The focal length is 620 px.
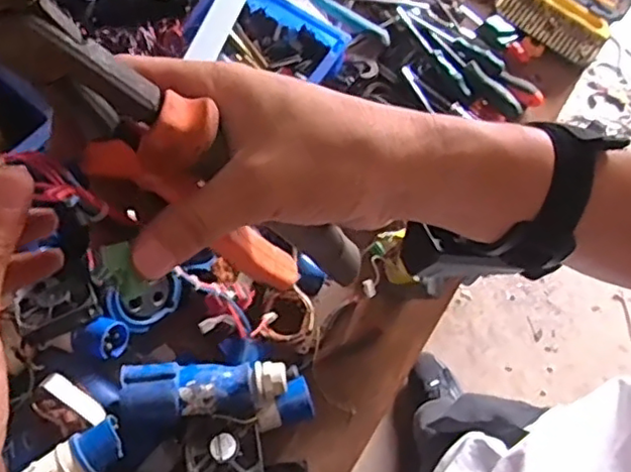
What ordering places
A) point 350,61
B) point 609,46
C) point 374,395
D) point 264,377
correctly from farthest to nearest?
1. point 609,46
2. point 350,61
3. point 374,395
4. point 264,377

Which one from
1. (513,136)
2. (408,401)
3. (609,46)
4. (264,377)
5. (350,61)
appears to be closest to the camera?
(513,136)

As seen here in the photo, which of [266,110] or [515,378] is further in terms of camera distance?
[515,378]

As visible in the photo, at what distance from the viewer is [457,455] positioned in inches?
23.21

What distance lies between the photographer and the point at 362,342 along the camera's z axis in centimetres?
84.7

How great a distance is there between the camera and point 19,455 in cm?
72.3

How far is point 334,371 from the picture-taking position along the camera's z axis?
0.832 meters

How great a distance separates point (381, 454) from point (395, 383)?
0.674 m

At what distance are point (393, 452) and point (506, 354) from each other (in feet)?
1.219

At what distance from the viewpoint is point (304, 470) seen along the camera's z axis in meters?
0.772

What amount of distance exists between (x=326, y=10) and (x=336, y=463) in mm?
676

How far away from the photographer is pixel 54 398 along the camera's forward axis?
68.7 centimetres

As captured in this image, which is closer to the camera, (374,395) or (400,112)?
(400,112)

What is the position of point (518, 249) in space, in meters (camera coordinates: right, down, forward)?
(0.096, 0.006, 0.287)

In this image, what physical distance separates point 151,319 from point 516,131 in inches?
23.86

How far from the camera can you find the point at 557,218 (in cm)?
27.7

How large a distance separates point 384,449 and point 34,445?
2.941 ft

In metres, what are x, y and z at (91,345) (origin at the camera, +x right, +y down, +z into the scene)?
(-0.252, 0.122, 0.733)

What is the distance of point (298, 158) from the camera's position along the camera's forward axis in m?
0.225

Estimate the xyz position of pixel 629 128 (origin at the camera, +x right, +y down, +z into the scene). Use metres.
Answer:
(0.978, -0.335, 1.847)

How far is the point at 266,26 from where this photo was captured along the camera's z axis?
0.916 metres

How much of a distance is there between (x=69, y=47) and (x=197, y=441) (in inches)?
24.82
